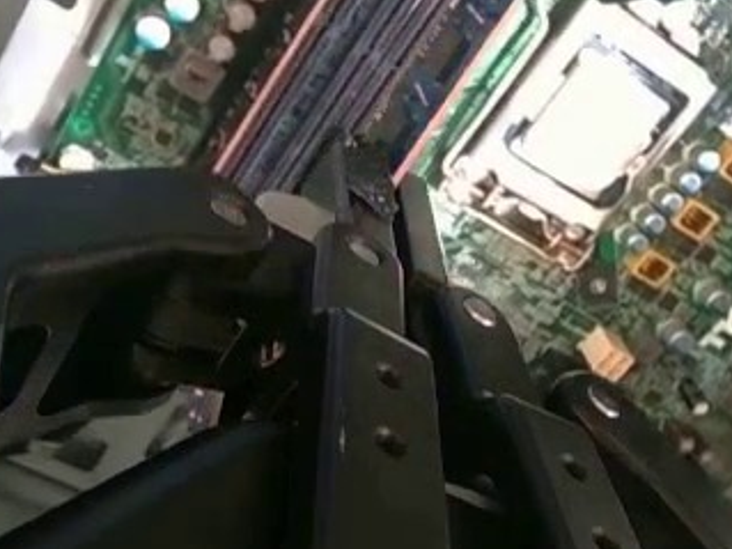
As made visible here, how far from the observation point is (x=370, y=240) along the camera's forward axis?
0.13 metres

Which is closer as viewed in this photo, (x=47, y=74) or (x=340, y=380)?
(x=340, y=380)

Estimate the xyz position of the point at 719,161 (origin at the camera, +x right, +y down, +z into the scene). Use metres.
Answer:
(0.098, -0.031, 0.255)

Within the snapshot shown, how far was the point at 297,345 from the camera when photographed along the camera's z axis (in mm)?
104

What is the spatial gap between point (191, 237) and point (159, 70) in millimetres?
138

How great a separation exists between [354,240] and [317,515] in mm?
61

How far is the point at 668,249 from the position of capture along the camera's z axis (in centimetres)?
26.8

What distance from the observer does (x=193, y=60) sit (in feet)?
0.72

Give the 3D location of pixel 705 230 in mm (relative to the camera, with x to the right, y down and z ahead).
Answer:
(97, -13, 261)

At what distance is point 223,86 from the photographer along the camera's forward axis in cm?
22.7

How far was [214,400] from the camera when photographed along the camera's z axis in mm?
116

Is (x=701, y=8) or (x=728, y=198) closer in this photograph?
(x=701, y=8)

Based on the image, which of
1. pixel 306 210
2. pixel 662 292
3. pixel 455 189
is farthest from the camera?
pixel 662 292

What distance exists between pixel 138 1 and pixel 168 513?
17.4 centimetres

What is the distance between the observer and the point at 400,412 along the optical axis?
0.09m

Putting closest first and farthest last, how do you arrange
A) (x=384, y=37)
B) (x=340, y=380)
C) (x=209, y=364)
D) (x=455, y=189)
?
(x=340, y=380), (x=209, y=364), (x=384, y=37), (x=455, y=189)

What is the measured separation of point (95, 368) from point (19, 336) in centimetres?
1.5

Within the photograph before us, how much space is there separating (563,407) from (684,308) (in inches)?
7.10

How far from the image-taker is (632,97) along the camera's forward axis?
0.24 meters

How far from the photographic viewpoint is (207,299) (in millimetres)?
107

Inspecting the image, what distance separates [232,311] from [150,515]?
4.0 cm

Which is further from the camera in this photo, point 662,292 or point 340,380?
point 662,292

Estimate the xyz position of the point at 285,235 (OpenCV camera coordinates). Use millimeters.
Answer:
(-11, -5, 124)
